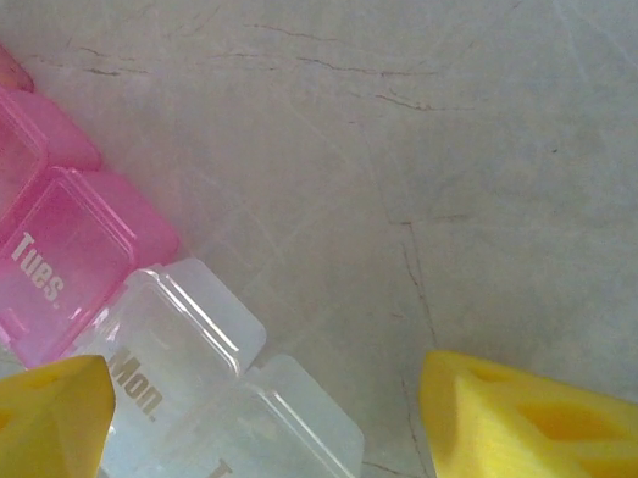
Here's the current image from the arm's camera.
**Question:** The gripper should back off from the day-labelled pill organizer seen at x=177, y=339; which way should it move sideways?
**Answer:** right

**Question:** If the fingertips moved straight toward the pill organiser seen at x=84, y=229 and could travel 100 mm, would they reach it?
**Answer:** yes

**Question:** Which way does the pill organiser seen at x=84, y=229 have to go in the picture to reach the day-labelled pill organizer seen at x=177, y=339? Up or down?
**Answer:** down

